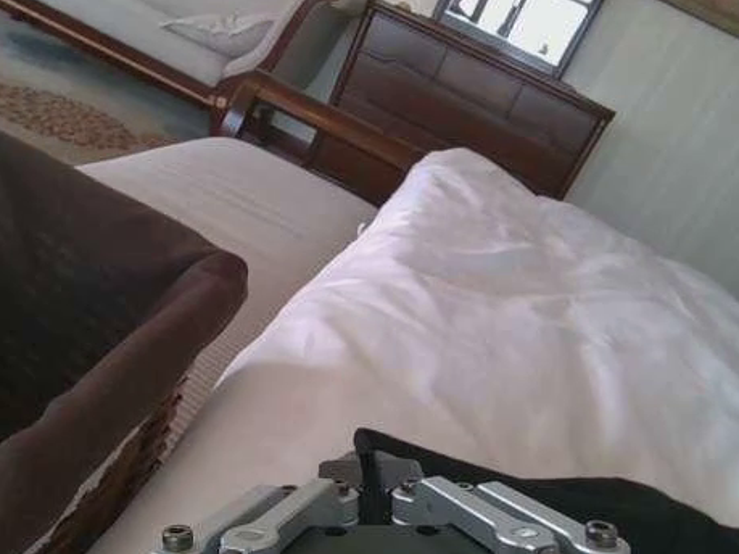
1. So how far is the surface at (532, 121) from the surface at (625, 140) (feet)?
2.1
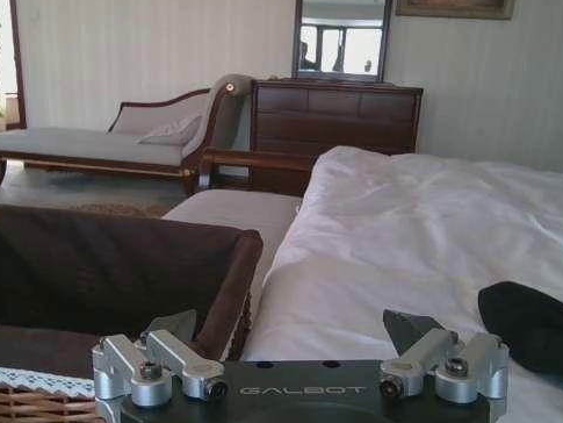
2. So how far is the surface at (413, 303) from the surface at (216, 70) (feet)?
10.4
